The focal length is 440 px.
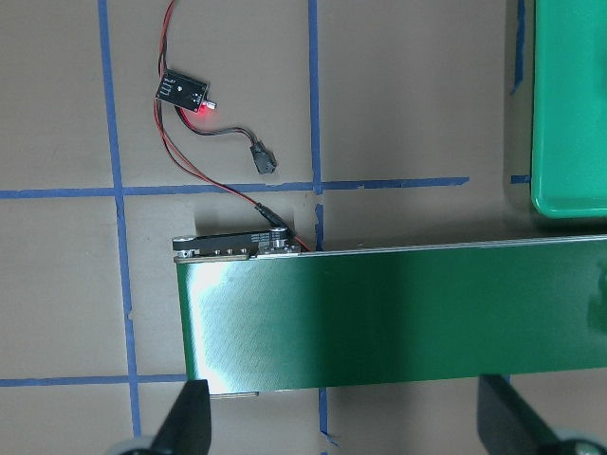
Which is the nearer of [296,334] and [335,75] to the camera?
[296,334]

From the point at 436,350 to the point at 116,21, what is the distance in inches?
20.43

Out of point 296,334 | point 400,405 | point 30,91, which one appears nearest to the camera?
point 296,334

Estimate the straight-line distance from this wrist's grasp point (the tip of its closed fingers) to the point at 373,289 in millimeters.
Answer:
321

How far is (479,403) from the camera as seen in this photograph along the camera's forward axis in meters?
0.143

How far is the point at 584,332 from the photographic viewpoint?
1.603 ft

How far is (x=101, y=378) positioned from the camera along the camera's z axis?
1.828 feet

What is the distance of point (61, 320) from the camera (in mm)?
546

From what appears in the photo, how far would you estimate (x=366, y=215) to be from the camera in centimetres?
54.0

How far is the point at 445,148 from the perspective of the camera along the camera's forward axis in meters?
0.532

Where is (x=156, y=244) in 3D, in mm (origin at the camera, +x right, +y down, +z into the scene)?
(-182, 18, 537)

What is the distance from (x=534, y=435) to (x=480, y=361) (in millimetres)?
413

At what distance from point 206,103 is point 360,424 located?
446 mm

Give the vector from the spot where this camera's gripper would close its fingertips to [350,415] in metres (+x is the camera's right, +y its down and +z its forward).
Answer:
(0.045, 0.185, 0.412)

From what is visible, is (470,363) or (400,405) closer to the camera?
(470,363)

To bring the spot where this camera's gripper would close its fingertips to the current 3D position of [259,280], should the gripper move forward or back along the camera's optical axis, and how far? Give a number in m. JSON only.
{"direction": "forward", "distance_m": 0.311}

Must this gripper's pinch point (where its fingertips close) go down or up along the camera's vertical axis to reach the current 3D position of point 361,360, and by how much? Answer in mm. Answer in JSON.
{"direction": "down", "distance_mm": 87}

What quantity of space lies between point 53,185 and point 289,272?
1.002 feet

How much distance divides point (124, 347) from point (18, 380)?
14.3 centimetres

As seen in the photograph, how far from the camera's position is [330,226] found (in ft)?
1.771

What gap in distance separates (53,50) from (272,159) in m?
0.280

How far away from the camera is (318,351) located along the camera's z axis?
1.578 feet

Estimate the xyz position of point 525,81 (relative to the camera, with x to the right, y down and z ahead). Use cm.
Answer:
(26.3, -17.6, 52.5)

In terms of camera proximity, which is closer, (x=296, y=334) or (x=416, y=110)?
(x=296, y=334)

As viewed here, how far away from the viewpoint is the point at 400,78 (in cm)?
52.0

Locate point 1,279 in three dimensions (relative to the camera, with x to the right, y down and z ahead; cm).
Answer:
(-37.4, 6.1, 53.7)

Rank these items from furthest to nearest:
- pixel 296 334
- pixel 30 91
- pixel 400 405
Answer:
pixel 400 405
pixel 30 91
pixel 296 334
